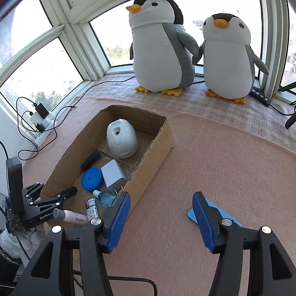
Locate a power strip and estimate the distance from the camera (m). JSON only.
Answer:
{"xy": [42, 123], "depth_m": 0.456}

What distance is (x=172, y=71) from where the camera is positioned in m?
0.31

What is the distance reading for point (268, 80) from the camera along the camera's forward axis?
0.722 feet

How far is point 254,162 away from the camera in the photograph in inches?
7.46

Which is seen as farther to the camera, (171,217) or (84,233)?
(171,217)

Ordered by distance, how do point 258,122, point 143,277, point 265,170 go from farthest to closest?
point 258,122 > point 265,170 > point 143,277

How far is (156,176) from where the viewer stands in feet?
0.77

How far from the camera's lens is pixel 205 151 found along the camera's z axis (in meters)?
0.23

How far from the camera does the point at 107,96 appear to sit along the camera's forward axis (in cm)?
46.9

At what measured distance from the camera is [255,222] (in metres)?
0.14

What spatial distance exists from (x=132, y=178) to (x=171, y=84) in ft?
0.90

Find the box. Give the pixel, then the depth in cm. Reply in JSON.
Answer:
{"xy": [151, 159], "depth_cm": 20.1}

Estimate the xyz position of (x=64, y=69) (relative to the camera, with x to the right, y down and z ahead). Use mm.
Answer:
(-418, -390, 519)

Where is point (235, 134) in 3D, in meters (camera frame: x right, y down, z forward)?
(0.166, -0.028, 0.231)

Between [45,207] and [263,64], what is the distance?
49.8 cm

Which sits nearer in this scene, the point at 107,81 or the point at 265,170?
the point at 265,170

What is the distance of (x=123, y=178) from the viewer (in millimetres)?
225

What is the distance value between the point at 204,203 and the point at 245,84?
0.952ft

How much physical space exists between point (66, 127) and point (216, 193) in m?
0.50
